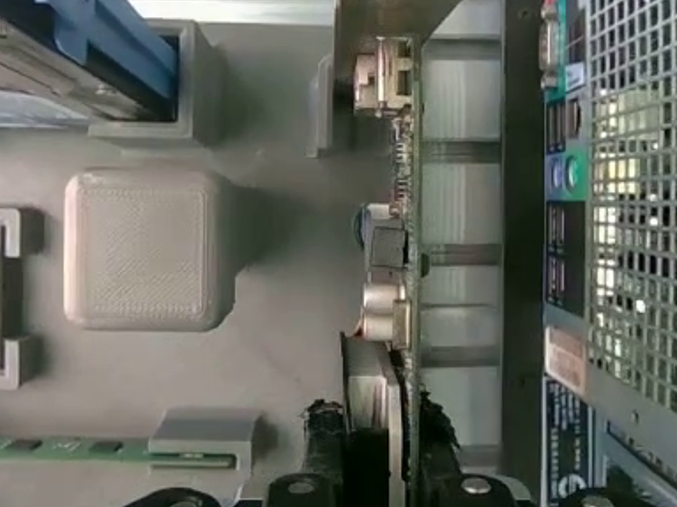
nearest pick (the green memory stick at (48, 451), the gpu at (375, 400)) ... The gpu
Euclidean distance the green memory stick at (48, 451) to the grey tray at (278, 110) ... 0.15 metres
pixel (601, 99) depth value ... 0.21 metres
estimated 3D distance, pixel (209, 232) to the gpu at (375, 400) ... 0.05 metres
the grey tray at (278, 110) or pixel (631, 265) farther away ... The grey tray at (278, 110)
